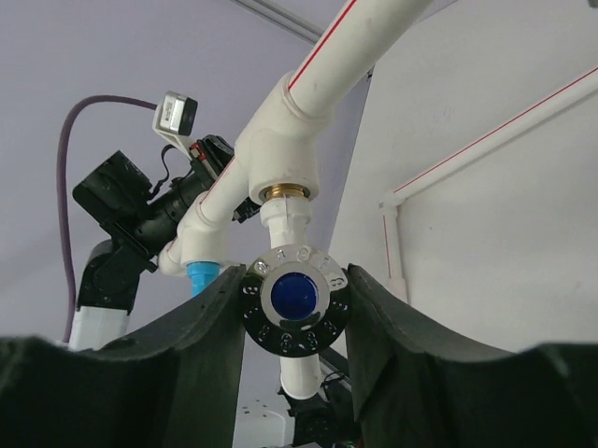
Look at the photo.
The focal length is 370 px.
**How far off is point (184,318) from whoever took this picture?**
Roughly 8.8 centimeters from the viewpoint.

**checking depth order, point (499,165) or point (44,224) nearer the camera?**
It looks like point (499,165) is nearer.

**how far away is point (184,318) from point (155,291)**
Straight line: 74.2 centimeters.

**How far from the camera would you say point (202,57) is?**
Depth: 77.3 centimeters.

